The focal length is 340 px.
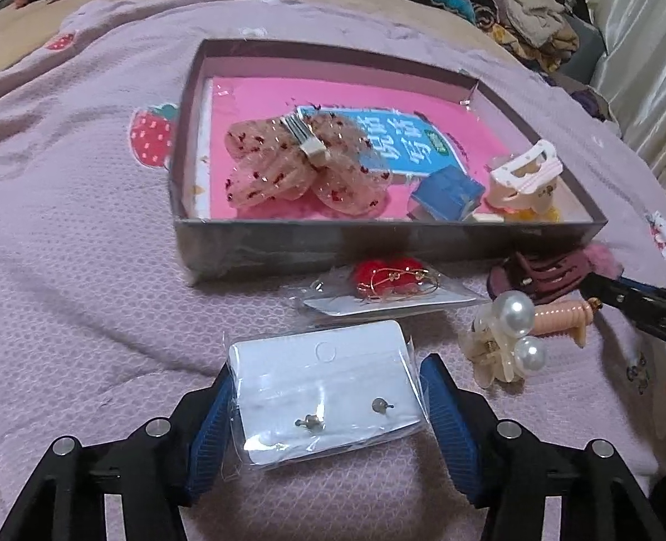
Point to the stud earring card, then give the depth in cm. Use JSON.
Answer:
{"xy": [327, 392], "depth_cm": 11.0}

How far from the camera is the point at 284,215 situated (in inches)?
6.75

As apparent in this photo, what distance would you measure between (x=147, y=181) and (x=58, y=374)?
119 millimetres

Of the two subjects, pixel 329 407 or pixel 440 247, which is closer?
pixel 329 407

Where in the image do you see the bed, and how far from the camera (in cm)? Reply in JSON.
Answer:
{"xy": [54, 269], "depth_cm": 12.8}

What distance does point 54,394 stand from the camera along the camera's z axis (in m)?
0.100

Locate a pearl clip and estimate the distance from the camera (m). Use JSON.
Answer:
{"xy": [505, 342], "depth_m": 0.144}

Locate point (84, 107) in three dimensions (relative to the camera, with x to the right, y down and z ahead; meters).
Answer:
(-0.194, -0.130, 0.194)

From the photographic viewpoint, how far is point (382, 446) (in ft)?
0.409

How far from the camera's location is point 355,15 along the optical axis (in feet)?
1.549

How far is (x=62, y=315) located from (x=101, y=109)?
0.172 m

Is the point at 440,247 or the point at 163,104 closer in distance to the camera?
the point at 440,247

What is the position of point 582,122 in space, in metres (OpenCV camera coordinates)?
(0.479, -0.289, 0.487)

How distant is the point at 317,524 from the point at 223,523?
35 millimetres

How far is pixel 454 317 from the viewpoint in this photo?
0.169 m

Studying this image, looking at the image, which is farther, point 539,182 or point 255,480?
point 539,182

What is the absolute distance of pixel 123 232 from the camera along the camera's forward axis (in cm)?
15.1

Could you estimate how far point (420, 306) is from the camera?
14.2 cm

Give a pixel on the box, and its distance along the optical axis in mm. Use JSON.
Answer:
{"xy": [388, 247], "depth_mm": 154}

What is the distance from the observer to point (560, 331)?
7.25 inches

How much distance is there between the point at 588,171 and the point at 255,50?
0.416 m
